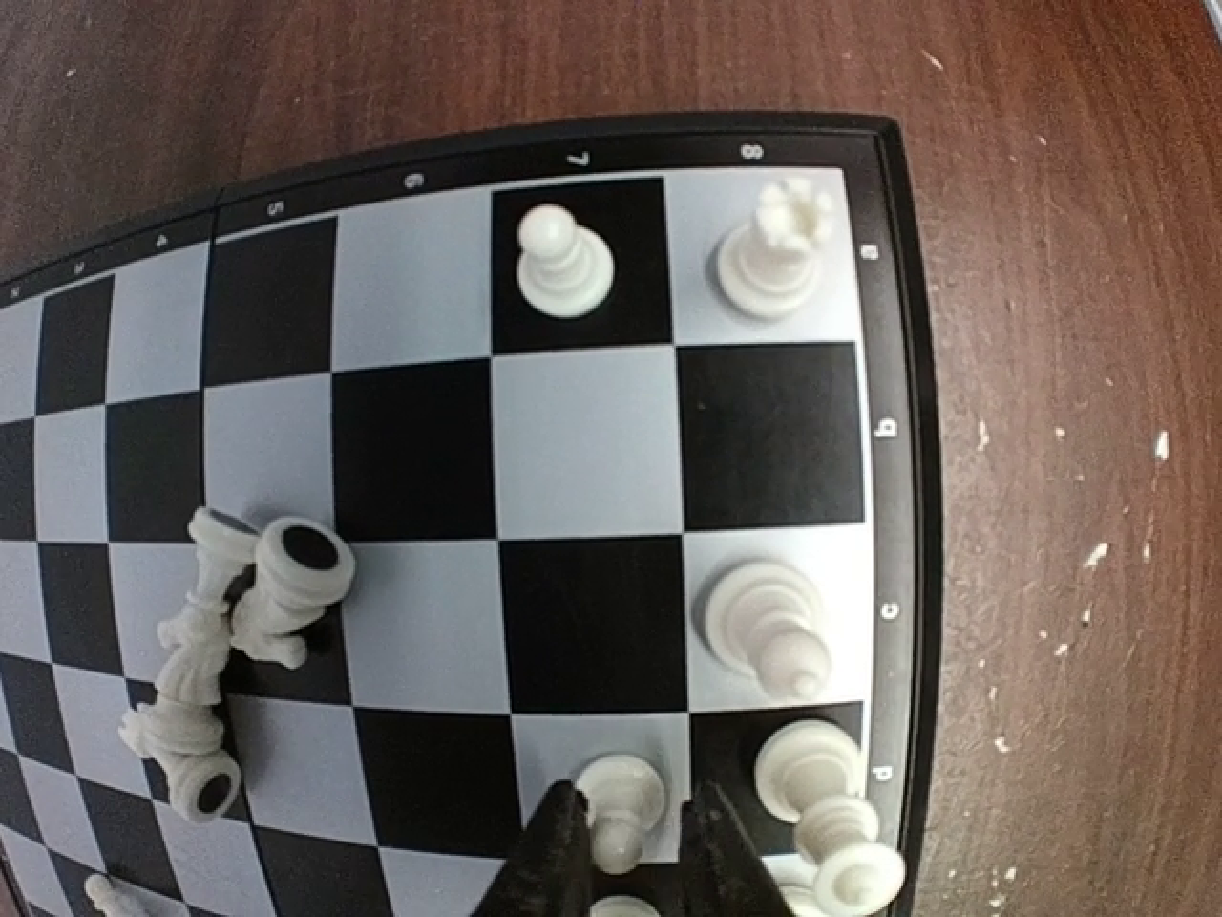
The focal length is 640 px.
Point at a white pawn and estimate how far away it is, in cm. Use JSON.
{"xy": [566, 266], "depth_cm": 9.6}
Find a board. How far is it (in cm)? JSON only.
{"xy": [312, 342], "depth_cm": 11.0}
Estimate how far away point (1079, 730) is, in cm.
11.8
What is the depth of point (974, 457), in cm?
12.0
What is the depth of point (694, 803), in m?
0.086
